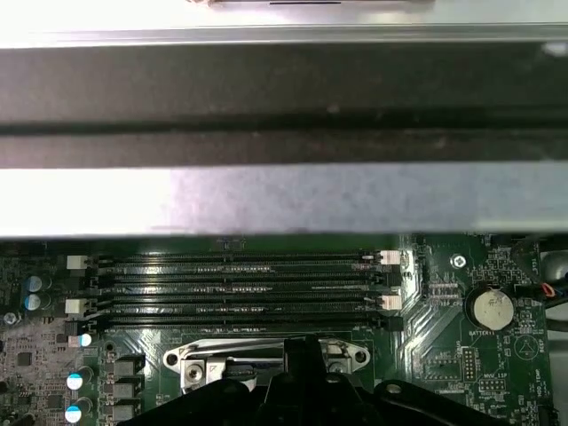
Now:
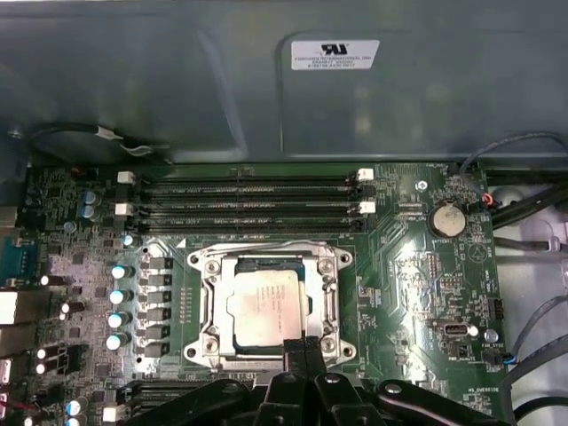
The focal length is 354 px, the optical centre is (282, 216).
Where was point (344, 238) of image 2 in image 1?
[360, 330]
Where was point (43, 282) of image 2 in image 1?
out of view
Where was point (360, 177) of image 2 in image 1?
[383, 262]
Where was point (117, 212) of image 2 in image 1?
[68, 310]
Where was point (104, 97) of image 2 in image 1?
hidden
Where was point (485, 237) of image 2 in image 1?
[535, 327]
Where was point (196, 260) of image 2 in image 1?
[174, 360]
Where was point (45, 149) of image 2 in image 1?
out of view
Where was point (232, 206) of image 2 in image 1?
[219, 290]
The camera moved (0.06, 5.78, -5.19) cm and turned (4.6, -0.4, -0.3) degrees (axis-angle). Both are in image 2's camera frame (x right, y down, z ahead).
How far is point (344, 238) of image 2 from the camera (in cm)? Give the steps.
Match in image 1: (360, 330)
Lens distortion: small
Corrected for the turn = (360, 330) rotated by (-4.6, 0.4, 0.3) degrees = (364, 363)
Disparity in y = 363 - 238 = 125 px
Pixels from centre = 363 - 216 = 147 px
Depth = (focal length * move down - pixels from centre * move ahead) / disparity = (354 * 5.78 - 147 * (-5.19)) / 125 = (2046.12 - (-762.93)) / 125 = 2809.05 / 125 = 22.5 cm
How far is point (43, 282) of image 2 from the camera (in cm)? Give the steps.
Match in image 1: out of view, so can't triangulate
Depth by eye ~ 20.7 cm
